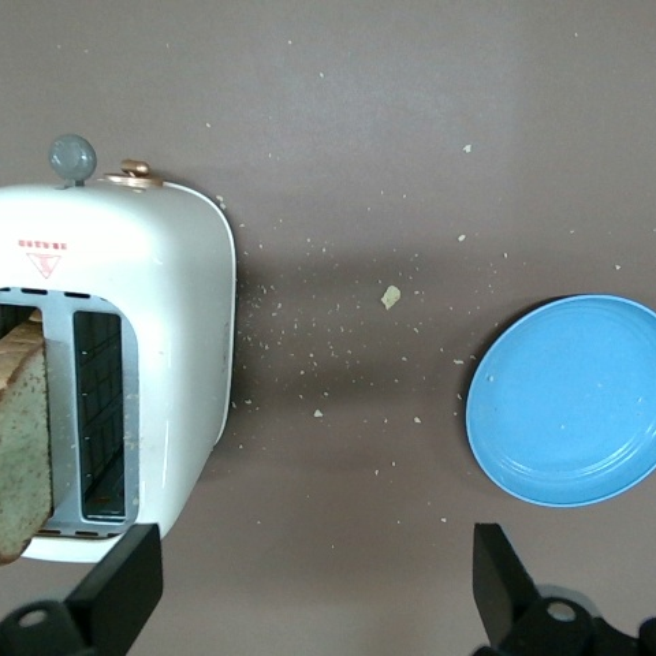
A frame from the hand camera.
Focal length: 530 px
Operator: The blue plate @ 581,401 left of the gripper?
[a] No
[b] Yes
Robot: [a] No
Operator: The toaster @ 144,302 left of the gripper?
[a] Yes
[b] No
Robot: [a] Yes
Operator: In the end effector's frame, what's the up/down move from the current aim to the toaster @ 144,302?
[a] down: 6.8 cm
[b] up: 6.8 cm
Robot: [b] up: 6.8 cm
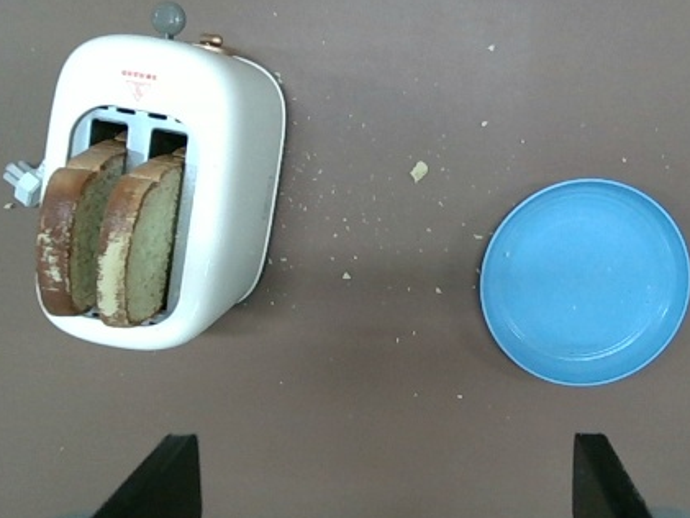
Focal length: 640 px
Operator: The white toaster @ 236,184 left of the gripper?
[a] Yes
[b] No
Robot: [a] Yes
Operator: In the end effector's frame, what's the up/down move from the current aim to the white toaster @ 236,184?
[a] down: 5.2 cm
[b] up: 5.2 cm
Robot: [b] up: 5.2 cm
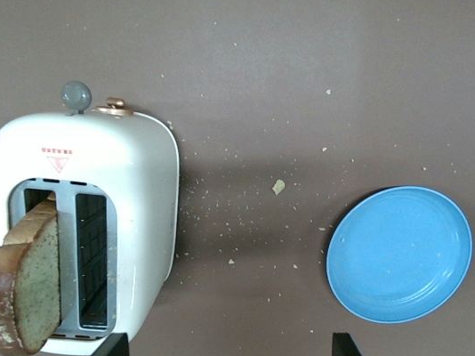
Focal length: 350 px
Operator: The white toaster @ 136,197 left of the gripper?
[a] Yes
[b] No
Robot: [a] Yes
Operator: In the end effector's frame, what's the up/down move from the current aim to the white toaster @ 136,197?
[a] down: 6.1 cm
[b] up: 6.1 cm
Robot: [b] up: 6.1 cm
